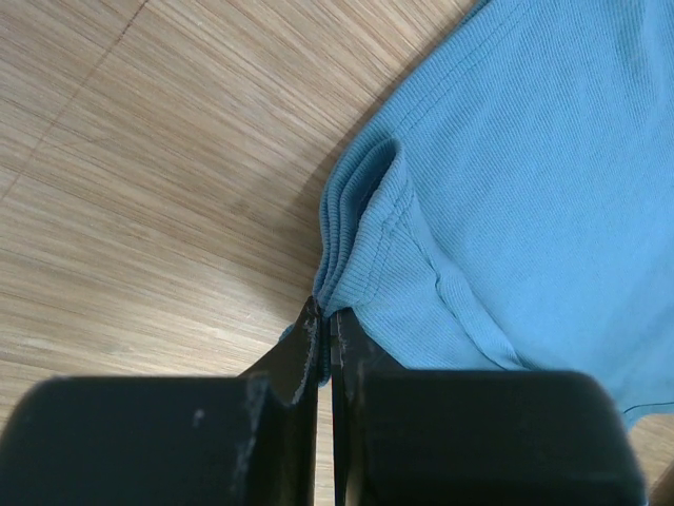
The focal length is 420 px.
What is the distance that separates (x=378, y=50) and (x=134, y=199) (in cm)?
10.1

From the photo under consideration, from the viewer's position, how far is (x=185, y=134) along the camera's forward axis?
13.5 centimetres

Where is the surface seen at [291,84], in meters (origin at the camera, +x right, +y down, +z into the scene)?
(-0.016, -0.059, 0.143)

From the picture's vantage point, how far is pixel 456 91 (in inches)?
6.35

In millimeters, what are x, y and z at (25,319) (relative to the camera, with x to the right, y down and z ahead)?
(-104, 21, 136)

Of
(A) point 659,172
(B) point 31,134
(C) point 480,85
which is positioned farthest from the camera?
(A) point 659,172

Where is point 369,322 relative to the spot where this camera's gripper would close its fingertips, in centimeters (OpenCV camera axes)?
(1.5, 0.8, 1.1)

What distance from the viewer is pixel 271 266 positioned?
0.167 meters

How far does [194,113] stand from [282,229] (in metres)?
0.052

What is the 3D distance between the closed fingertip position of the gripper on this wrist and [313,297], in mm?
7

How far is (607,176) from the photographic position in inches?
7.81

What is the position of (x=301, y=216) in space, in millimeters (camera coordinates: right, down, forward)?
(-14, -15, 164)

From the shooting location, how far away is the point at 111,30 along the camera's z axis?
0.380 ft

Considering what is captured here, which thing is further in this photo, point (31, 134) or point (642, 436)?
point (642, 436)

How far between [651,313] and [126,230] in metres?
0.307

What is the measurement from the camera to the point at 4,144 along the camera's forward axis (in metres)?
0.116

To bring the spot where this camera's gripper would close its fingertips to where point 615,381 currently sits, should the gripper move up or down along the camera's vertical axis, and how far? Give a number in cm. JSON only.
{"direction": "down", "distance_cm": 7.4}

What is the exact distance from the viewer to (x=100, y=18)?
114 mm

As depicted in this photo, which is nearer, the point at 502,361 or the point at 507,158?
the point at 507,158

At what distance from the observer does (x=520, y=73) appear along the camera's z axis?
0.163 metres

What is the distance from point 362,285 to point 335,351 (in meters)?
0.054

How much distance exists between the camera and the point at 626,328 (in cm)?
25.8

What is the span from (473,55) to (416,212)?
0.066 metres

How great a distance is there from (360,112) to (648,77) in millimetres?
133

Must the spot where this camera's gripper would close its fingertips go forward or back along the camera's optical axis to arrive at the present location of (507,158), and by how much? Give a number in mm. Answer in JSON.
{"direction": "forward", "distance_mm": 24}

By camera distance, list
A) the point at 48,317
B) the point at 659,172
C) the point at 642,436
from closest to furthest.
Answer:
the point at 48,317
the point at 659,172
the point at 642,436

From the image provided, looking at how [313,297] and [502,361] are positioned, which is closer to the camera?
[313,297]
